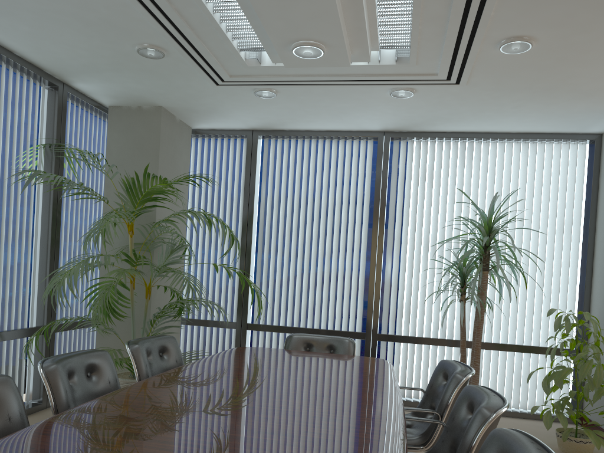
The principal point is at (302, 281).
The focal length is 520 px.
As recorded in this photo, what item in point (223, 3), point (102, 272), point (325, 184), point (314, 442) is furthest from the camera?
point (325, 184)

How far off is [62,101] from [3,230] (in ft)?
4.46

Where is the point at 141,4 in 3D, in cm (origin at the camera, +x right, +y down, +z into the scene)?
(-100, -174, 326)

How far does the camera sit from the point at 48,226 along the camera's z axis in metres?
4.78

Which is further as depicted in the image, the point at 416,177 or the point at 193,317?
the point at 193,317

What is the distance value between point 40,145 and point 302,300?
3.11 meters

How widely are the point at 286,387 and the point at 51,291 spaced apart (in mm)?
2746

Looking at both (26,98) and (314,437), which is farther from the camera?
(26,98)

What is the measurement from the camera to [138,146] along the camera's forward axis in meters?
5.41

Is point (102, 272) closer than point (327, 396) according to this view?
No

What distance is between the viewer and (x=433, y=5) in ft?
10.1

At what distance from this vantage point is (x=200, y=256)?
6.29 m

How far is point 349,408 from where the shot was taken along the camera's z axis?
103 inches

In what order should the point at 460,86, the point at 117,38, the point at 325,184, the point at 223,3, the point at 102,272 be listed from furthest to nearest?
1. the point at 325,184
2. the point at 102,272
3. the point at 460,86
4. the point at 117,38
5. the point at 223,3

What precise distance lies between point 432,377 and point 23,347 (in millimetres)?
3546

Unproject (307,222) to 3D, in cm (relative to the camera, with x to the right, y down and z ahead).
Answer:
(6, -70, 609)

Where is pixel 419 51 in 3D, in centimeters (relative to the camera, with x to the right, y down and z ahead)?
(84, -164, 371)

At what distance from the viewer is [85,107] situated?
17.6 feet

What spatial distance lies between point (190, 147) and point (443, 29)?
11.7 feet

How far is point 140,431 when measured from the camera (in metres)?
2.06

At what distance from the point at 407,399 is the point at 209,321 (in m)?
2.48

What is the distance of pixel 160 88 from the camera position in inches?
190

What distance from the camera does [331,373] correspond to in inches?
139
